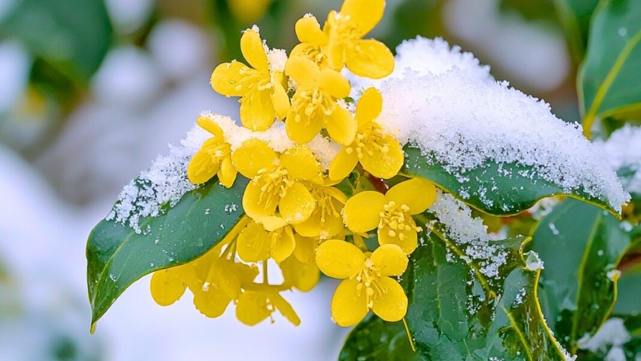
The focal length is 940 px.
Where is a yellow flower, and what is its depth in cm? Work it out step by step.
Location: (254, 85)
Opposite edges: (241, 38), (269, 126)
Size in pixels = sqrt((269 - 241)**2 + (126 - 38)**2) = 92 px
Real size ~ 1.9 cm
Depth = focal length * real size / size in pixels = 940 * 1.9 / 92 = 19.4 cm
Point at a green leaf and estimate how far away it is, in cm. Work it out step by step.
Location: (490, 184)
Opposite edges: (403, 169), (611, 207)
Size in pixels = sqrt((611 - 403)**2 + (207 - 169)**2) = 211 px
Real size ~ 4.2 cm
Depth = focal length * real size / size in pixels = 940 * 4.2 / 211 = 18.7 cm
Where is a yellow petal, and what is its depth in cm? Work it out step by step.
Location: (413, 195)
Opposite edges: (385, 193), (436, 195)
Size in pixels = sqrt((436 - 385)**2 + (195 - 193)**2) = 51 px
Real size ~ 1.0 cm
Depth = focal length * real size / size in pixels = 940 * 1.0 / 51 = 18.4 cm
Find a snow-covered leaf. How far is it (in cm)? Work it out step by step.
Location: (158, 241)
Opposite edges: (87, 281), (246, 182)
Size in pixels = sqrt((246 - 87)**2 + (281 - 182)**2) = 187 px
Real size ~ 3.8 cm
Depth = focal length * real size / size in pixels = 940 * 3.8 / 187 = 19.1 cm
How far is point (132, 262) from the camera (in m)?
0.192
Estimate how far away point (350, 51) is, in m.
0.187
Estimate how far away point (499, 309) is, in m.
0.190
